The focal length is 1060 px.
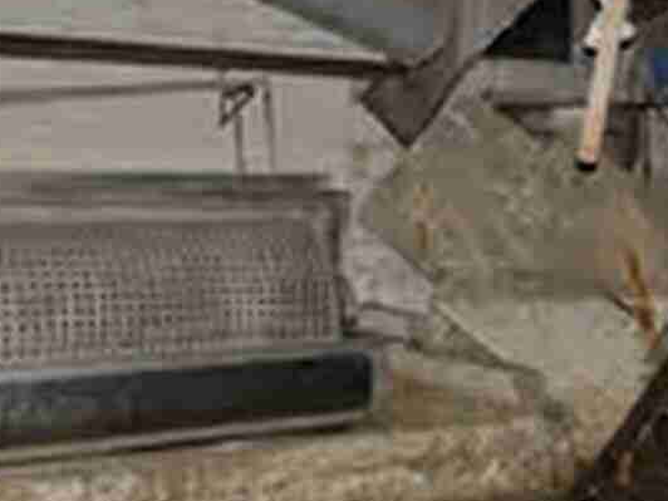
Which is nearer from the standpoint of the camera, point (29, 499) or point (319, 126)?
point (29, 499)

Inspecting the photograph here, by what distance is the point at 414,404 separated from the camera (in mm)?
5799

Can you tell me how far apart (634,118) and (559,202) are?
2.87 m

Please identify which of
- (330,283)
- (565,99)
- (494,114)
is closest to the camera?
(330,283)

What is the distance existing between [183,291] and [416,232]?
6.46 ft

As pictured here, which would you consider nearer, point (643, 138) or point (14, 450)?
point (14, 450)

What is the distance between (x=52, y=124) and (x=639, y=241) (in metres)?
3.55

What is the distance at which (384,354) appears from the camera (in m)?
5.44

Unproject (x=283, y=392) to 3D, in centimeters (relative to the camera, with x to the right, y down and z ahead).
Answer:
(-24, 68, 504)

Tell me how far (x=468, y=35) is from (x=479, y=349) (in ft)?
6.96

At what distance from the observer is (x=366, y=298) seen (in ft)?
25.0

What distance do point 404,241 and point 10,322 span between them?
9.00ft

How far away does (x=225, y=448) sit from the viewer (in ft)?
15.7

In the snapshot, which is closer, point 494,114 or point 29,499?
point 29,499

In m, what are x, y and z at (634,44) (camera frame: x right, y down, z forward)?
(2.23, -1.53, 7.80)

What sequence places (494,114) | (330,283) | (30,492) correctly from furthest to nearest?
(494,114) > (330,283) > (30,492)

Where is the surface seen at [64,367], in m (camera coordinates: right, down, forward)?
(-1.14, 0.50, 4.50)

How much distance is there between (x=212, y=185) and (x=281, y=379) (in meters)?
1.07

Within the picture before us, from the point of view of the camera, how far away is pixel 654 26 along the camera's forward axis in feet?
24.7

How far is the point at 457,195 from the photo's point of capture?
20.7 feet

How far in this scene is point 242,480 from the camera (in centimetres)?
471

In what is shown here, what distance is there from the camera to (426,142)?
6383 mm

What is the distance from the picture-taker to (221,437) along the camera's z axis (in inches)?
193
